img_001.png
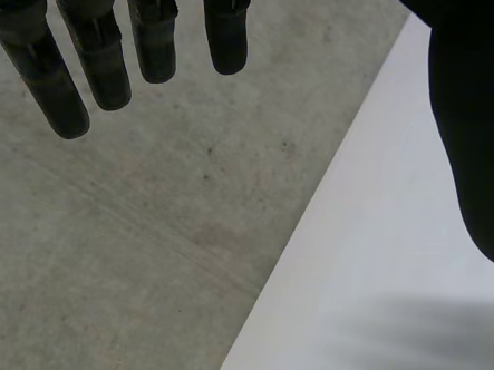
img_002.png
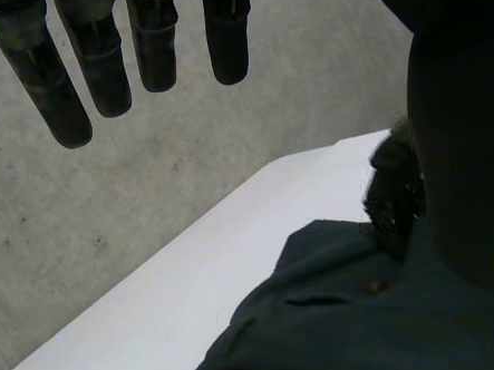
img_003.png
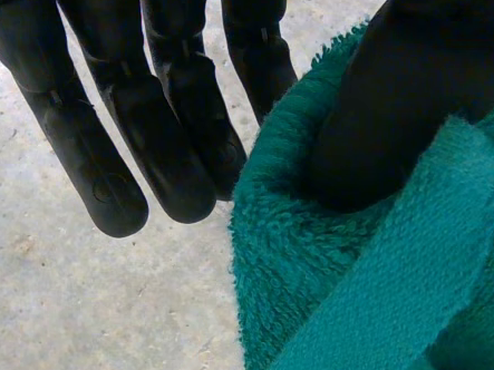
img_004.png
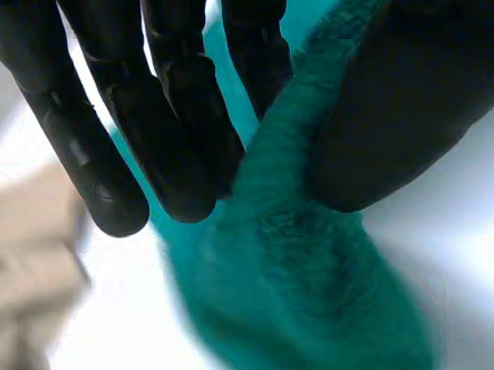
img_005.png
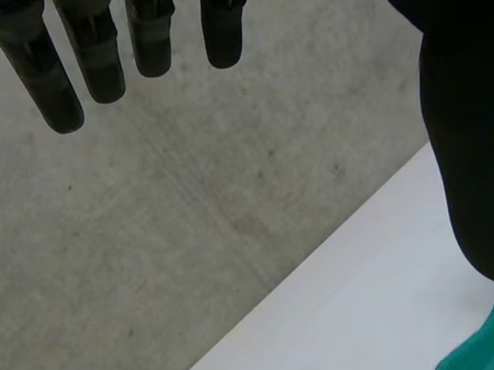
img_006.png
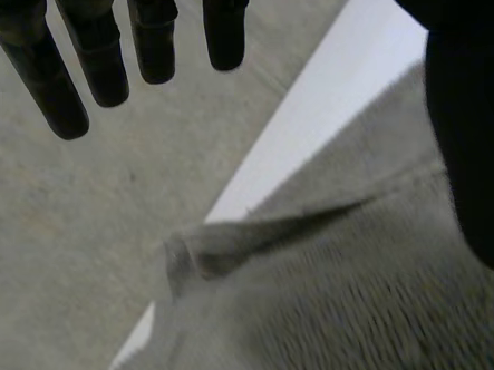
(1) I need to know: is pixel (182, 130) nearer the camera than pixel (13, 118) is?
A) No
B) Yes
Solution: A) No
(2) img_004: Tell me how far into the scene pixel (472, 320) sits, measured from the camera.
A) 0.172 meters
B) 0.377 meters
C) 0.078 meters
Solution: A) 0.172 meters
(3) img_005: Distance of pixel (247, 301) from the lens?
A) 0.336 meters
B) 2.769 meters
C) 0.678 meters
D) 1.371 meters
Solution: C) 0.678 meters
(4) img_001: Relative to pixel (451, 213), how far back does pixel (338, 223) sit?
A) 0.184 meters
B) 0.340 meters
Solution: A) 0.184 meters
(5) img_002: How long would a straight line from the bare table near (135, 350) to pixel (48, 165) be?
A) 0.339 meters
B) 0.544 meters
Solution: A) 0.339 meters
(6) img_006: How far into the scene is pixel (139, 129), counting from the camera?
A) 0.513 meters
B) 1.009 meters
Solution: A) 0.513 meters
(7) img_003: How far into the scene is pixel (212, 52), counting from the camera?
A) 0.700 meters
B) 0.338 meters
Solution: A) 0.700 meters
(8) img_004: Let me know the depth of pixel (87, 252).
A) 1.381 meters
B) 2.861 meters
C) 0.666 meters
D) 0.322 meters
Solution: D) 0.322 meters
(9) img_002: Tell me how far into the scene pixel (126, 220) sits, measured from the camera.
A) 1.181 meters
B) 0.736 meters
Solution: B) 0.736 meters
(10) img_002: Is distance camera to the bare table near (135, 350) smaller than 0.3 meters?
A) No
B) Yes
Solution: A) No
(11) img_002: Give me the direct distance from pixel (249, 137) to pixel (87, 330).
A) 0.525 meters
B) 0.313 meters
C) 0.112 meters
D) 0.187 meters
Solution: A) 0.525 meters
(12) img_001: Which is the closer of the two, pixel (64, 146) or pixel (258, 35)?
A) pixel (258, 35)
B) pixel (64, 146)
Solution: B) pixel (64, 146)
